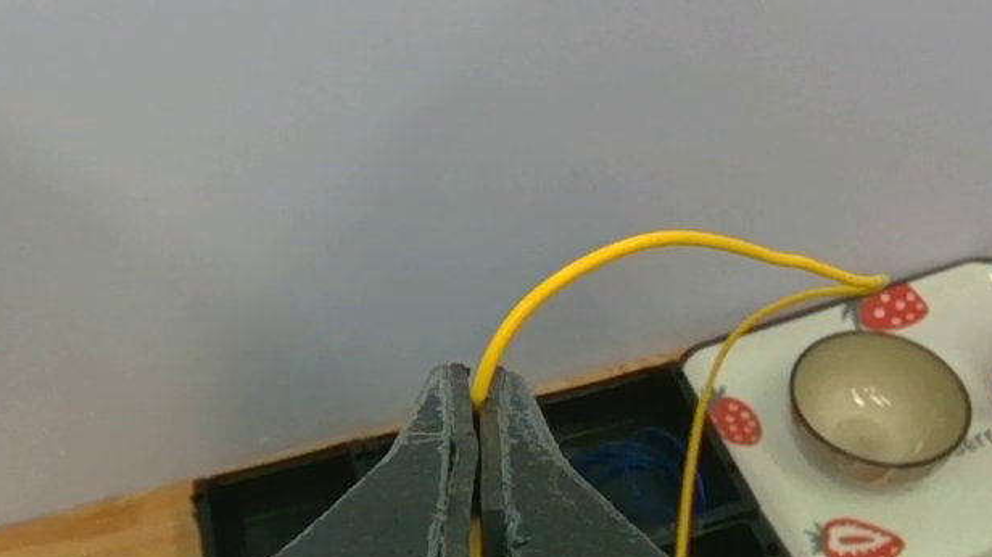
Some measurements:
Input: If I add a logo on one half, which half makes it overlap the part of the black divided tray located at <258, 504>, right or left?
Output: left
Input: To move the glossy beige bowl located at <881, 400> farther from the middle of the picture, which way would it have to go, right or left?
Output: right
